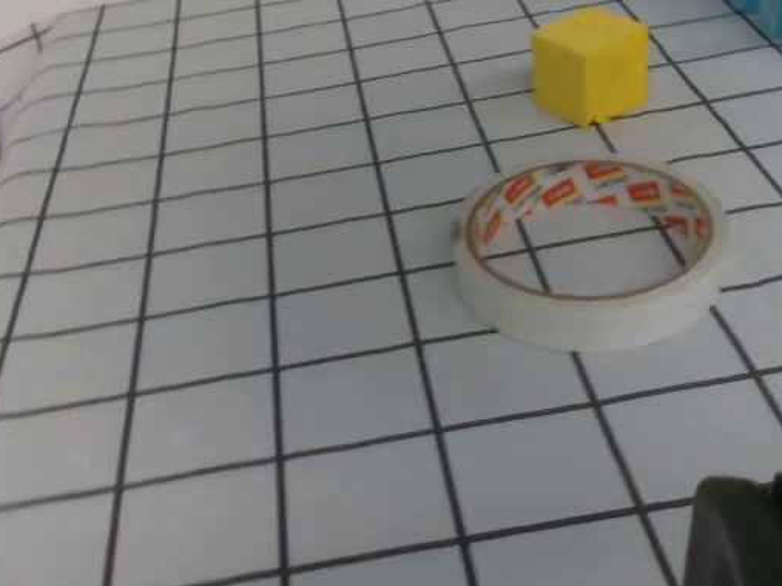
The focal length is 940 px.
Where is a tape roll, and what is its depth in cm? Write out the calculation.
Position in the image: (645, 315)
Edge pixels: (454, 253), (722, 253)
Size in the image = 722 − 454 = 268 px
Real size ≈ 9.3 cm
Depth = focal length × real size ÷ size in the image = 940 × 9.3 ÷ 268 = 32.6 cm
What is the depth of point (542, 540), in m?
0.263
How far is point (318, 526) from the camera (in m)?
0.275
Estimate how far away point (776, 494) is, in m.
0.106
